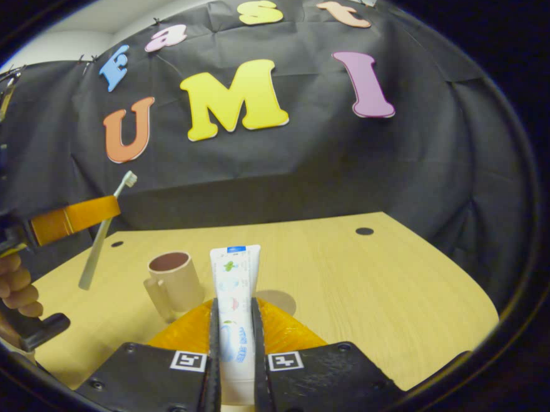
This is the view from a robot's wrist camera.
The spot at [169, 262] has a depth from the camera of 11.7 in.
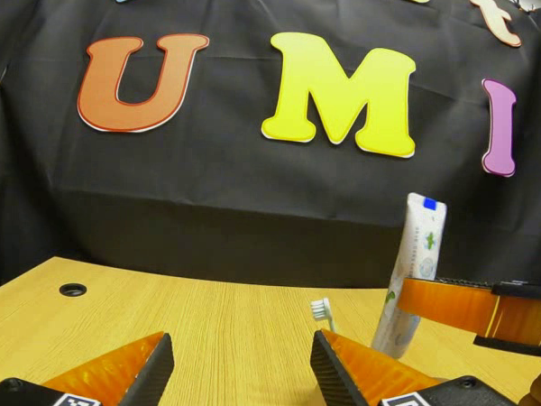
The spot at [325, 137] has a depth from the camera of 23.1 in.
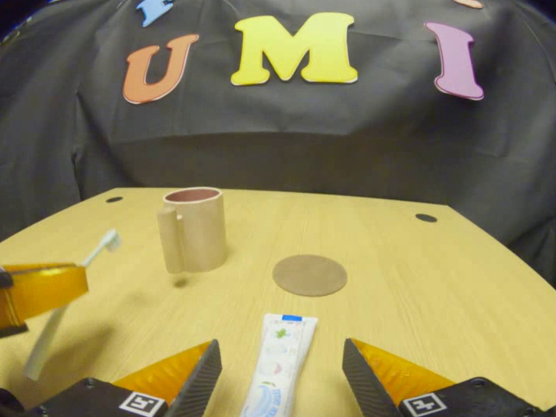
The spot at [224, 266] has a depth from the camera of 12.4 in.
